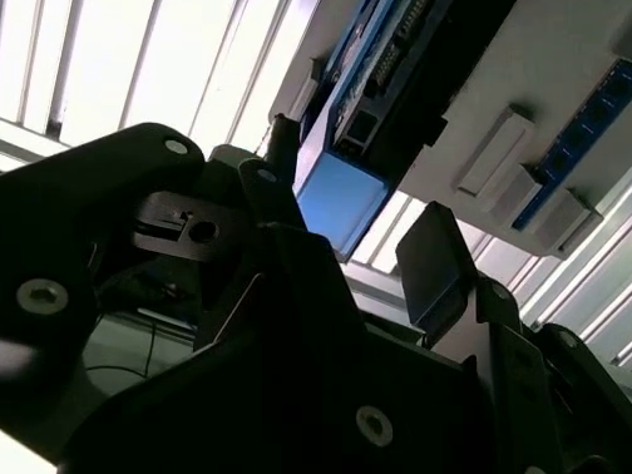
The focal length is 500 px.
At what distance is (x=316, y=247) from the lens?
3.73 inches

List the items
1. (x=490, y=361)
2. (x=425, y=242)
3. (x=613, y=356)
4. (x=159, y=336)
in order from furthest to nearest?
1. (x=159, y=336)
2. (x=613, y=356)
3. (x=425, y=242)
4. (x=490, y=361)

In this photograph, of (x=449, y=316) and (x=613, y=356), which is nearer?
(x=449, y=316)

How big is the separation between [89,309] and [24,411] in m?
0.014

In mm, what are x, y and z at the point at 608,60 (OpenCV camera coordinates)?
(156, -94, 257)

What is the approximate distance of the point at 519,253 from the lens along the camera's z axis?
334 millimetres

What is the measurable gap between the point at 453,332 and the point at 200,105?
0.727ft

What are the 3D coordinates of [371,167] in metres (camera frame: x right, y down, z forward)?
(0.016, -0.019, 0.138)

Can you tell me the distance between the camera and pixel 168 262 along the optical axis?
10.6 cm

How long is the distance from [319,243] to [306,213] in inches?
1.85

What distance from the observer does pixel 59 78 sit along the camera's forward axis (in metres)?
0.282

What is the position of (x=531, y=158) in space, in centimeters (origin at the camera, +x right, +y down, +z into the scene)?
(12.6, -4.6, 28.8)

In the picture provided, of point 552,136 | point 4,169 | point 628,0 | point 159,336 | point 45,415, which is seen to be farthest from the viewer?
point 159,336

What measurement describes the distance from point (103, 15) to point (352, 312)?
252 millimetres

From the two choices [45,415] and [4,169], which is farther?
[4,169]

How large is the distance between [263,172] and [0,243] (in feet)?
0.197

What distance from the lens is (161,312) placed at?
3.908 feet

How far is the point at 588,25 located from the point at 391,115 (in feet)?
0.609

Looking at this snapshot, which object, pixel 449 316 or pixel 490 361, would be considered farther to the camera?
pixel 449 316

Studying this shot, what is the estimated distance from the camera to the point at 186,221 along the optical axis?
10.1cm

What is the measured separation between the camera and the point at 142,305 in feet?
3.861

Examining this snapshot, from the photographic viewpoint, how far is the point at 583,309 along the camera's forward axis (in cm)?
35.9

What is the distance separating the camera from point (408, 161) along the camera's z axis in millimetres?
137
